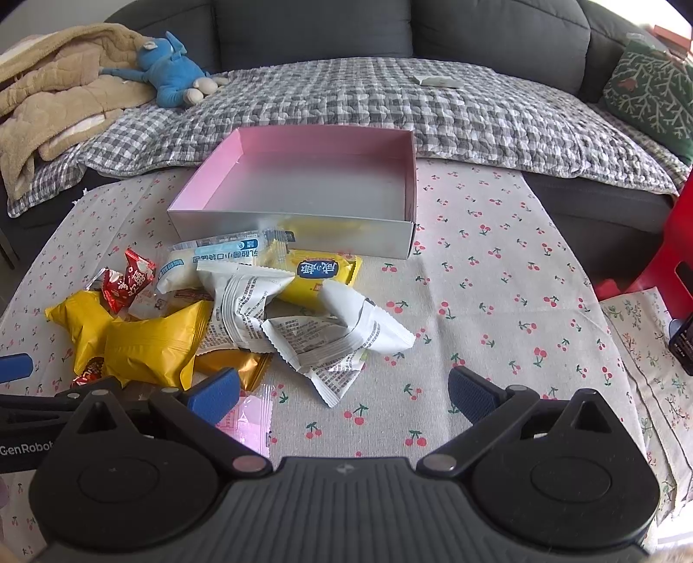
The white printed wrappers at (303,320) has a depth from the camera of 8.4 in.
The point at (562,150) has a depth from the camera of 15.5 in.
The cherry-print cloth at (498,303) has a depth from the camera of 10.4 in.
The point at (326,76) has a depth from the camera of 23.2 in.
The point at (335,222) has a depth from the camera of 11.1 in.
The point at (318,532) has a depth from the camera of 1.6 in.
